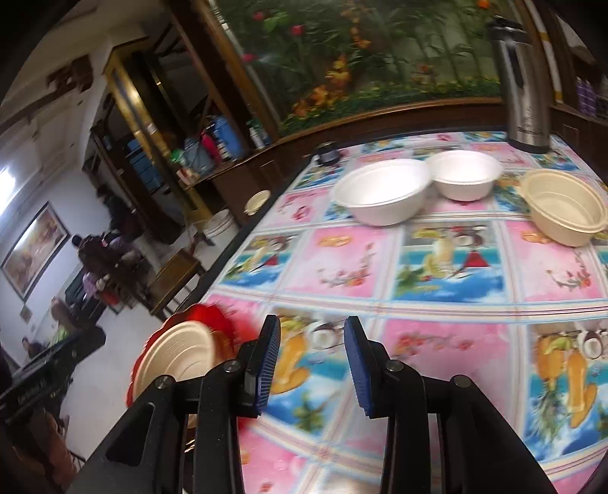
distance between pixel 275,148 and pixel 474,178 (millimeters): 1391
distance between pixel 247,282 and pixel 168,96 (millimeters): 2347
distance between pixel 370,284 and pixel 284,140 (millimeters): 1381
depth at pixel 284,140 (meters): 1.357
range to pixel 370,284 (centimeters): 25.7
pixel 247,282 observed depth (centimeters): 35.7
